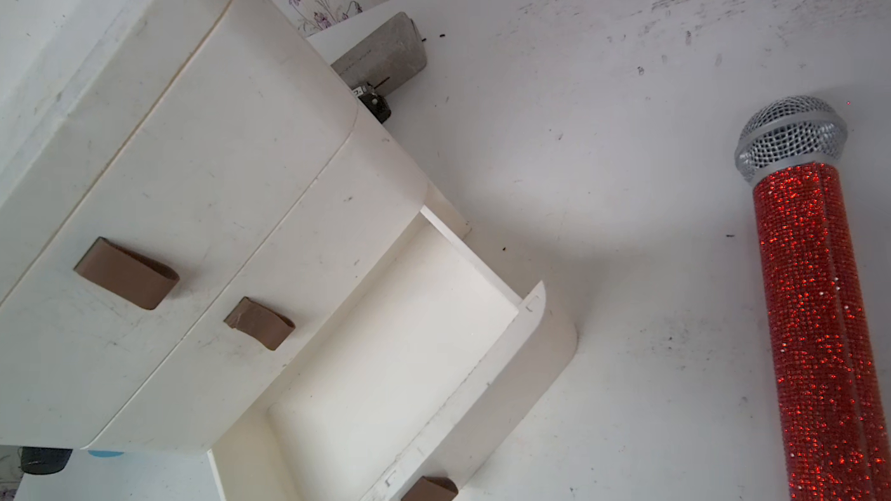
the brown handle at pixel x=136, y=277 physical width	2 cm
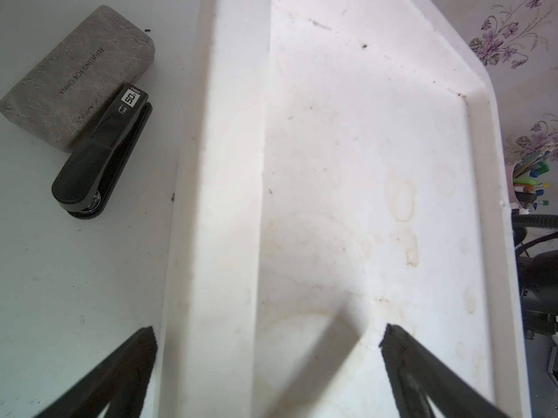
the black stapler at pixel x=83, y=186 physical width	5 cm
